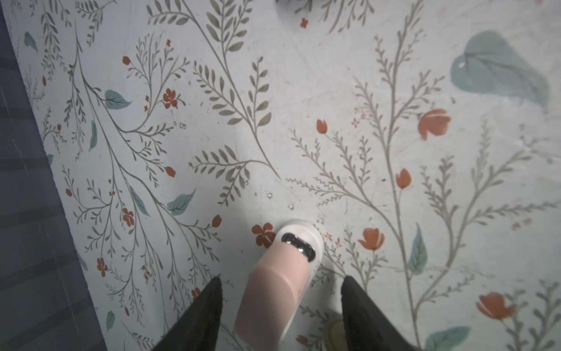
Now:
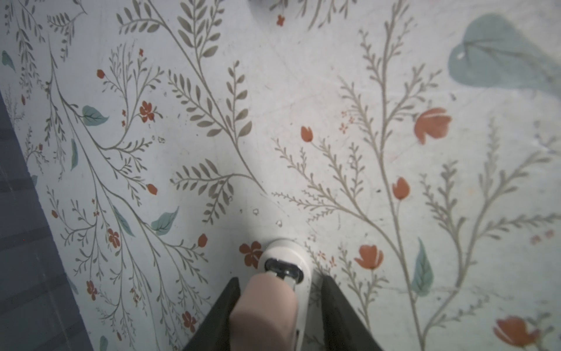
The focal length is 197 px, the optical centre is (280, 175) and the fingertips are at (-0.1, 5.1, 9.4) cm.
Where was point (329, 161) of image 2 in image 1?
[340, 152]
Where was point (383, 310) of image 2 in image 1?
[381, 286]
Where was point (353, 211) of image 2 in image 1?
[360, 198]
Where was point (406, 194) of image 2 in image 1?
[408, 184]
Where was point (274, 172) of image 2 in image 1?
[289, 159]
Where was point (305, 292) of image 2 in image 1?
[312, 268]
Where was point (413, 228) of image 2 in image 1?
[412, 214]
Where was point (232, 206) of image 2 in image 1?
[248, 190]
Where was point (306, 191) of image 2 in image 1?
[317, 178]
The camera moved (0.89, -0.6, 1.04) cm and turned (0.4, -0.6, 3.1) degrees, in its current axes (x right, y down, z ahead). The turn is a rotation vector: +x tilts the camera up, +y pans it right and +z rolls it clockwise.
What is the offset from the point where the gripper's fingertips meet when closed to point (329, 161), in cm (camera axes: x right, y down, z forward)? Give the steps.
In image 1: (340, 152)
Lens distortion: small
Without the rotation = (340, 152) rotated by (-0.4, 0.6, -3.1) degrees = (341, 150)
Shift in x = 341 - 329 = 12 px
Pixels from centre = 341 - 280 = 61 px
Depth = (focal length · move right - pixels from centre · move ahead) / shift = (197 · 0.89 - 61 · 1.04) / 12 = (175.33 - 63.44) / 12 = 111.89 / 12 = 9.3 cm
Right of the camera = (x - centre x) · depth / focal length = (329 - 280) · 9.3 / 197 = 2.3 cm
Down from the camera = (y - centre y) · depth / focal length = (161 - 175) · 9.3 / 197 = -0.7 cm
From the fingertips = (right, down, depth) - fingertips = (2.3, -0.7, 9.3) - (-0.1, 5.1, 9.4) = (2.4, -5.8, -0.1) cm
Would the fingertips close on that exact spot? no
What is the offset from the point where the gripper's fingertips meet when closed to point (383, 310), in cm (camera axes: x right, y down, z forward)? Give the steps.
In image 1: (381, 286)
Lens distortion: small
Without the rotation = (381, 286) rotated by (-0.4, 0.6, -3.1) degrees = (390, 283)
Shift in y = 283 - 310 = -27 px
Pixels from centre = 283 - 175 = 108 px
Depth = (focal length · move down - pixels from centre · move ahead) / shift = (197 · (-0.6) - 108 · 1.04) / (-27) = (-118.2 - 112.32) / (-27) = -230.52 / (-27) = 8.5 cm
Right of the camera ≈ 4.4 cm
Down from the camera ≈ 5.4 cm
From the fingertips = (right, down, depth) - fingertips = (4.4, 5.4, 8.5) - (-0.1, 5.1, 9.4) = (4.5, 0.3, -0.9) cm
Would the fingertips close on that exact spot? maybe
